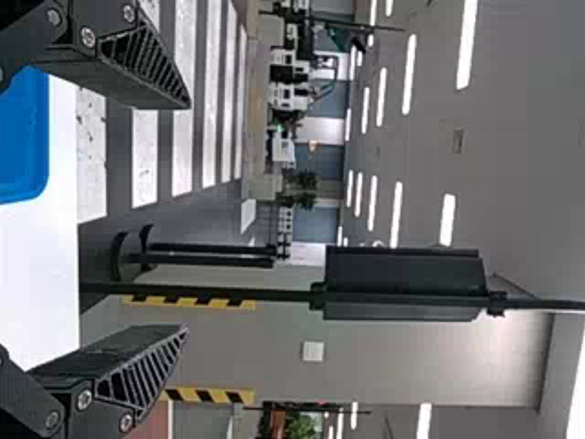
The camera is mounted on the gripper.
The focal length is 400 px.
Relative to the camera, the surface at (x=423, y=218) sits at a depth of 5.1 m.
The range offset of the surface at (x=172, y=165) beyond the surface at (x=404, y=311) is 1.4 m.
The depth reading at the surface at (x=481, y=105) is 3.5 m.
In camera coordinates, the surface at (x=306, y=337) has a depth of 2.4 m.
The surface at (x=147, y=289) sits 1.6 m from the camera.
